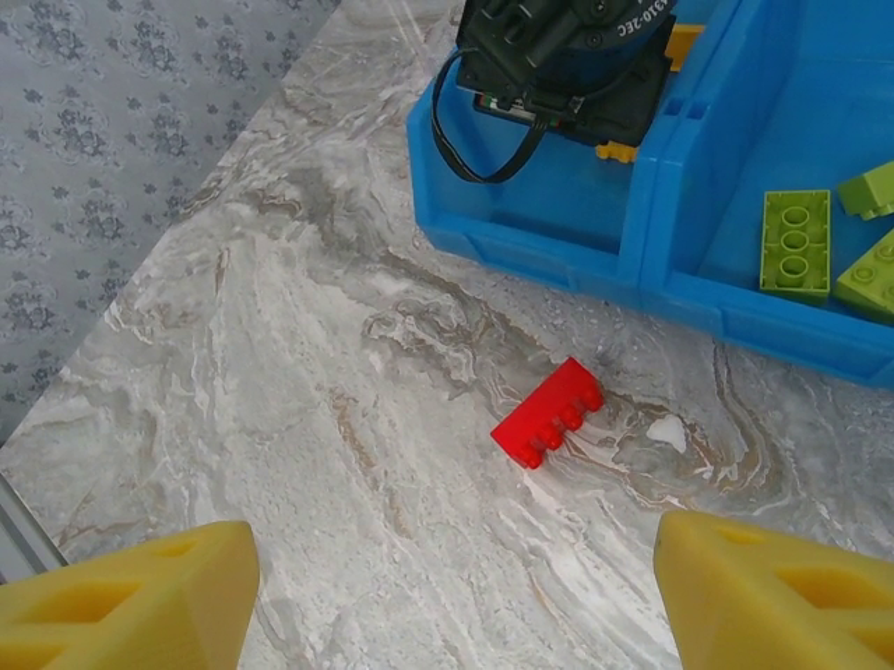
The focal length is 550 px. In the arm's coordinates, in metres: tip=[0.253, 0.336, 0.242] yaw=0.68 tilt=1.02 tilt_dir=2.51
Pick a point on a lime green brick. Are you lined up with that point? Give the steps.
Lime green brick: pixel (863, 286)
Spot straight below the gripper: (623, 611)
Error right in the picture ≈ 0.145 m
Error up in the picture ≈ 0.140 m
Picture right, in the arm's axes = (cos(yaw), sin(yaw)) = (cos(0.68), sin(0.68)) = (0.778, 0.629)
Picture up, in the arm's axes = (-sin(yaw), cos(yaw)) = (-0.629, 0.778)
Move = error right × picture right + error up × picture up = 0.145 × (0.778, 0.629) + 0.140 × (-0.629, 0.778) = (0.025, 0.200) m
Goal = tip + move = (0.253, 0.336) + (0.025, 0.200) = (0.278, 0.536) m
Length of the move = √(0.025² + 0.200²) = 0.202 m
Lined up (within 0.02 m)? 0.202 ≥ 0.02, so no
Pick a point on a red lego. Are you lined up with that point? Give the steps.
Red lego: pixel (553, 411)
Spot straight below the gripper: (623, 611)
Error right in the picture ≈ -0.017 m
Error up in the picture ≈ 0.097 m
Picture right, in the arm's axes = (cos(yaw), sin(yaw)) = (cos(0.68), sin(0.68)) = (0.778, 0.629)
Picture up, in the arm's axes = (-sin(yaw), cos(yaw)) = (-0.629, 0.778)
Move = error right × picture right + error up × picture up = -0.017 × (0.778, 0.629) + 0.097 × (-0.629, 0.778) = (-0.074, 0.065) m
Goal = tip + move = (0.253, 0.336) + (-0.074, 0.065) = (0.179, 0.401) m
Length of the move = √((-0.074)² + 0.065²) = 0.098 m
Lined up (within 0.02 m)? 0.098 ≥ 0.02, so no
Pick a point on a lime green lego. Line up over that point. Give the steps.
Lime green lego: pixel (796, 271)
Spot straight below the gripper: (623, 611)
Error right in the picture ≈ 0.121 m
Error up in the picture ≈ 0.159 m
Picture right, in the arm's axes = (cos(yaw), sin(yaw)) = (cos(0.68), sin(0.68)) = (0.778, 0.629)
Picture up, in the arm's axes = (-sin(yaw), cos(yaw)) = (-0.629, 0.778)
Move = error right × picture right + error up × picture up = 0.121 × (0.778, 0.629) + 0.159 × (-0.629, 0.778) = (-0.006, 0.200) m
Goal = tip + move = (0.253, 0.336) + (-0.006, 0.200) = (0.247, 0.536) m
Length of the move = √((-0.006)² + 0.200²) = 0.200 m
Already lined up (within 0.02 m)? 0.200 ≥ 0.02, so no
